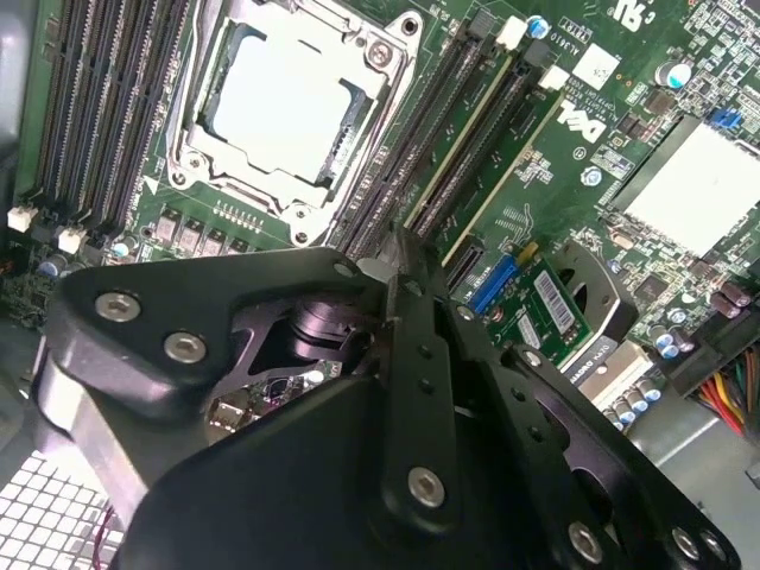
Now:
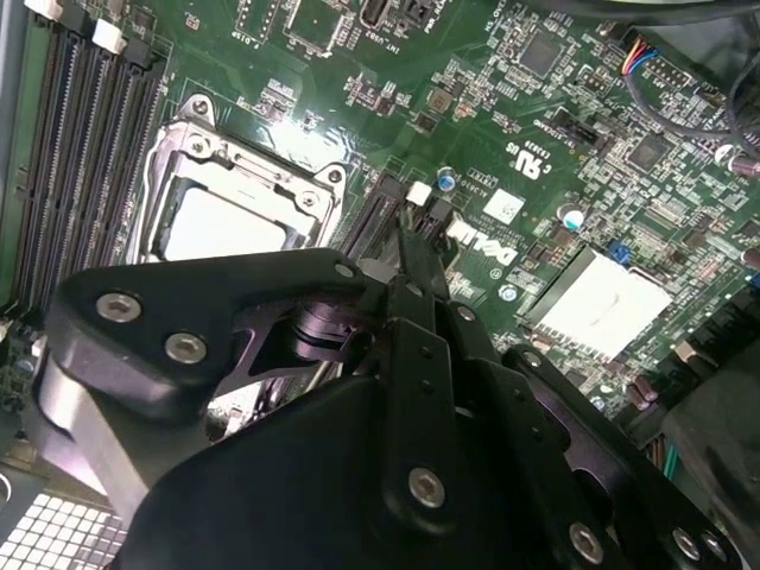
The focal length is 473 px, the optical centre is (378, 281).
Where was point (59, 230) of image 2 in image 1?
[93, 99]
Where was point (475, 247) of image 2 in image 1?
[559, 119]
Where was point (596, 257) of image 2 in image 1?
[695, 129]
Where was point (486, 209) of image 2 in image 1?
[575, 71]
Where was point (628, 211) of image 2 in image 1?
[737, 73]
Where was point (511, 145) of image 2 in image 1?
out of view
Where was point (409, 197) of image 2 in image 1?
[500, 38]
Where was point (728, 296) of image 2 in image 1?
out of view
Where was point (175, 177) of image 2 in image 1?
[229, 23]
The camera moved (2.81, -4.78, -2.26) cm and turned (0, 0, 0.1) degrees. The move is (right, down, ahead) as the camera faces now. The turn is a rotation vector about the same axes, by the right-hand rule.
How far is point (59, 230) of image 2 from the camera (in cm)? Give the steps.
Match in image 1: (93, 99)
Lens distortion: small
Corrected for the turn = (93, 99) rotated by (0, 0, -0.1) degrees = (93, 99)
Shift in y = 99 − 230 = -131 px
Pixels from centre = 99 − 281 = -182 px
Depth = (focal length × move down − pixels from centre × move ahead) ÷ shift = (473 × (-4.78) − (-182) × (-2.26)) ÷ (-131) = (-2260.94 − 411.32) ÷ (-131) = -2672.26 ÷ (-131) = 20.4 cm
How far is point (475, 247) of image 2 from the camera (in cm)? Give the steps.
Match in image 1: (559, 119)
Lens distortion: small
Corrected for the turn = (559, 119) rotated by (0, 0, -0.1) degrees = (559, 119)
Shift in y = 119 − 247 = -128 px
Pixels from centre = 119 − 281 = -162 px
Depth = (focal length × move down − pixels from centre × move ahead) ÷ shift = (473 × (-4.78) − (-162) × (-2.26)) ÷ (-128) = (-2260.94 − 366.12) ÷ (-128) = -2627.06 ÷ (-128) = 20.5 cm
